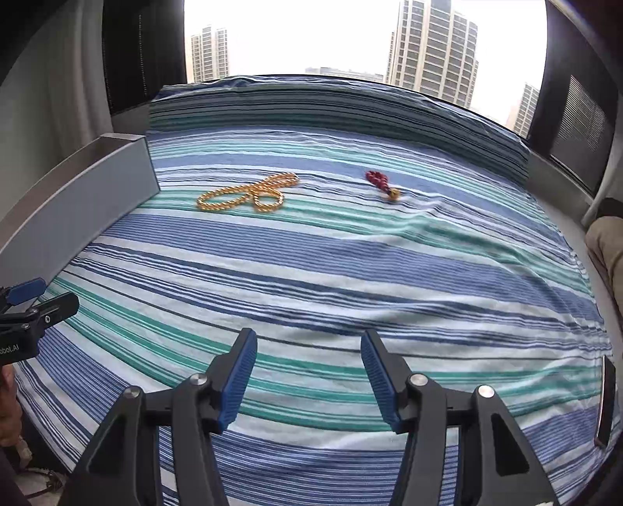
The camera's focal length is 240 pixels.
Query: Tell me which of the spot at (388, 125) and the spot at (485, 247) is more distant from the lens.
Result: the spot at (388, 125)
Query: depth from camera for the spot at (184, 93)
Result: about 49.6 cm
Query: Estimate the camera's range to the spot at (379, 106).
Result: about 46.8 cm
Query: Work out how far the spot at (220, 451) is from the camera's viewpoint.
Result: about 11.4 cm
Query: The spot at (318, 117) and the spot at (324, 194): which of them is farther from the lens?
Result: the spot at (318, 117)
